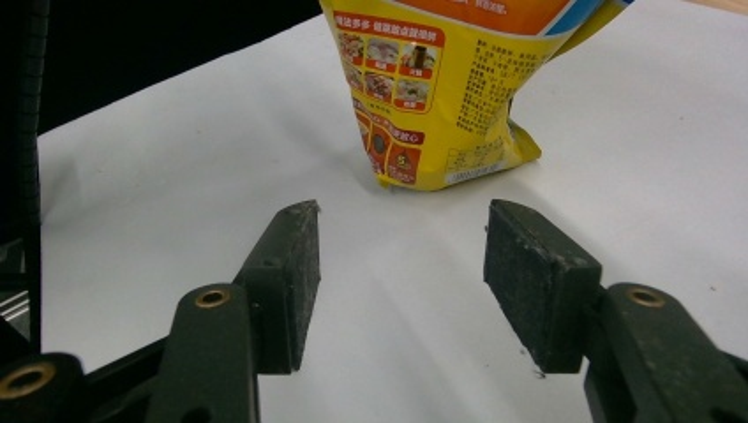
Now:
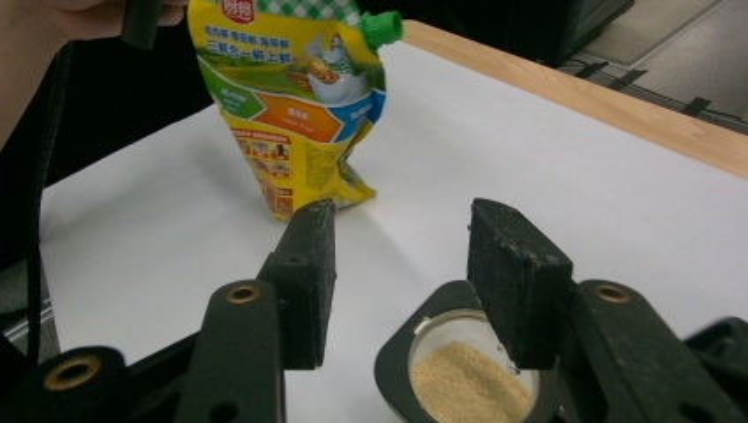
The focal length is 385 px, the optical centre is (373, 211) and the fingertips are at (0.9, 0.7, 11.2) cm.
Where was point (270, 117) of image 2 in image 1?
out of view
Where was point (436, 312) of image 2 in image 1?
out of view
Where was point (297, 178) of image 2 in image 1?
[439, 113]
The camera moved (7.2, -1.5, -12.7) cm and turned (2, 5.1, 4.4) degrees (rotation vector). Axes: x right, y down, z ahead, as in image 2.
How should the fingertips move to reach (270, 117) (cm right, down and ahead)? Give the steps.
In image 1: out of view, so can't triangulate
Depth ≈ 28.2 cm
Right of the camera = (x − centre x) × depth ÷ focal length = (270 − 373) × 28.2 ÷ 385 = -7.5 cm
Down from the camera = (y − centre y) × depth ÷ focal length = (117 − 211) × 28.2 ÷ 385 = -6.9 cm
Offset = (right, down, depth) − fingertips = (-7.5, -6.9, 28.2) − (0.9, 0.7, 11.2) = (-8.4, -7.6, 17.0) cm
Between the fingers? no
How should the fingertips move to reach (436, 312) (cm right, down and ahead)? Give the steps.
In image 1: out of view, so can't triangulate
Depth ≈ 19.1 cm
Right of the camera = (x − centre x) × depth ÷ focal length = (436 − 373) × 19.1 ÷ 385 = 3.1 cm
Down from the camera = (y − centre y) × depth ÷ focal length = (312 − 211) × 19.1 ÷ 385 = 5.0 cm
Offset = (right, down, depth) − fingertips = (3.1, 5.0, 19.1) − (0.9, 0.7, 11.2) = (2.2, 4.3, 7.9) cm
Between the fingers? no
